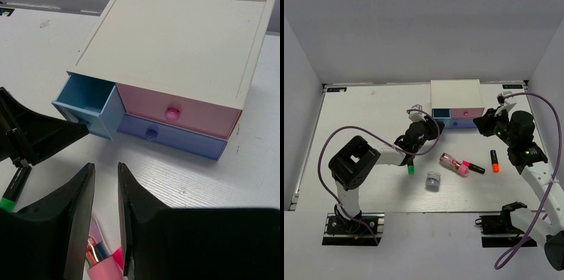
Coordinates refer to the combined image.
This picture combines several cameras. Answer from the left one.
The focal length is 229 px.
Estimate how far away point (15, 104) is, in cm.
27.0
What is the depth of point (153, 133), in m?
0.380
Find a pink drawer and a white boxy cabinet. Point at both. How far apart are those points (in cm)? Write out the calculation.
Pink drawer: pixel (173, 108), depth ≈ 29.1 cm
White boxy cabinet: pixel (179, 52), depth ≈ 28.6 cm
Difference in the image plane ≈ 7.0 cm
Depth difference = 29.1 − 28.6 = 0.5 cm
Straight-line distance = √(difference in the image plane² + depth difference²) = √(7.0² + 0.5²) = 7.0 cm
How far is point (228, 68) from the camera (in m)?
0.259
